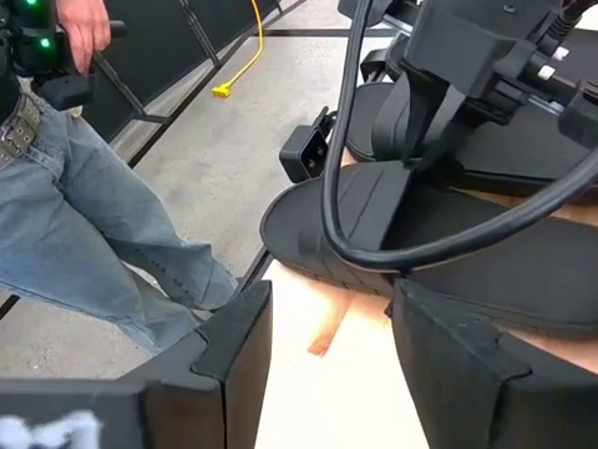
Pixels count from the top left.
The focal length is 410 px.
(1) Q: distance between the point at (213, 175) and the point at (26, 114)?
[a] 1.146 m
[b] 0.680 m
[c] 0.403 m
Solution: [a] 1.146 m
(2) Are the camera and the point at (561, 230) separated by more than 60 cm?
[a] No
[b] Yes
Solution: [a] No
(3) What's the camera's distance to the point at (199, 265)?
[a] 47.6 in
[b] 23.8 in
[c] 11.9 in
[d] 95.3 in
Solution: [a] 47.6 in
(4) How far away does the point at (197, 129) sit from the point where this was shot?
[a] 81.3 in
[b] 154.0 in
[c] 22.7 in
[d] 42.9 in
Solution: [a] 81.3 in
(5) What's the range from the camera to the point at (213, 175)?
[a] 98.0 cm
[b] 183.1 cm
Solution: [b] 183.1 cm
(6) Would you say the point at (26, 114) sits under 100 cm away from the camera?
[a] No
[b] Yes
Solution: [b] Yes
